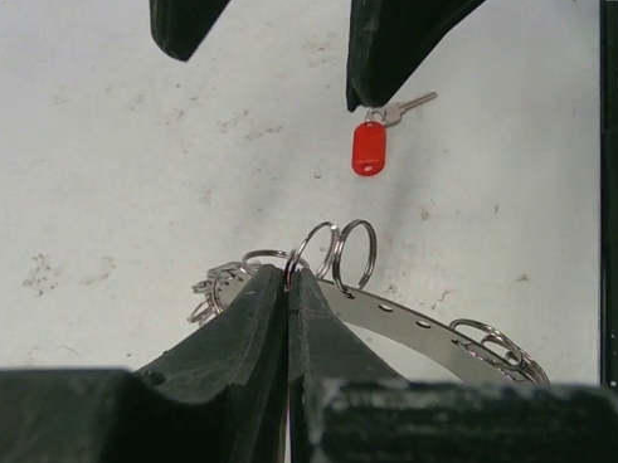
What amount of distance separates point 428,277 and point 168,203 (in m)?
0.19

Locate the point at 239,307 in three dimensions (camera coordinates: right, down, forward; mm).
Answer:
(-14, 15, 109)

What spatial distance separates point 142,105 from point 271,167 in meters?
0.16

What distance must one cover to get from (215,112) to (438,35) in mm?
336

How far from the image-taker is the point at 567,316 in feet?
0.92

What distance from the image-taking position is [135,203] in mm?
400

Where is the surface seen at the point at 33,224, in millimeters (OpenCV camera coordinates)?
(-209, -5, 411)

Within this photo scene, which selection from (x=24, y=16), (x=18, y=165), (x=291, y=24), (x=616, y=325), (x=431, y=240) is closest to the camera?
(x=616, y=325)

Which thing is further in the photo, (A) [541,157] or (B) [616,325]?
(A) [541,157]

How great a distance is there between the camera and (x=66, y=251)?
15.18 inches

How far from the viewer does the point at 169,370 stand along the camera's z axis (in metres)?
0.08

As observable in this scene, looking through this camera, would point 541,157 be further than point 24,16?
No

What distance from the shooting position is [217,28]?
52.4cm

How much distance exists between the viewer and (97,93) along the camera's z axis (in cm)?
50.2

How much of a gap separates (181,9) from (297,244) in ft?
0.65

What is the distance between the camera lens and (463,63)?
1.360 feet

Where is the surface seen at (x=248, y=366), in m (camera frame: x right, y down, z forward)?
(-0.009, 0.020, 0.082)

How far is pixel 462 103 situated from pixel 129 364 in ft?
0.93

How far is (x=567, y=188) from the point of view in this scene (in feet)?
1.07

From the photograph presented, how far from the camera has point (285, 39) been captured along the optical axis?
1.597 feet

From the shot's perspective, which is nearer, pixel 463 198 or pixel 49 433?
pixel 49 433

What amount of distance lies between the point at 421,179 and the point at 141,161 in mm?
218

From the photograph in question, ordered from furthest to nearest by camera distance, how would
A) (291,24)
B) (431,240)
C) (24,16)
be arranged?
(24,16) → (291,24) → (431,240)
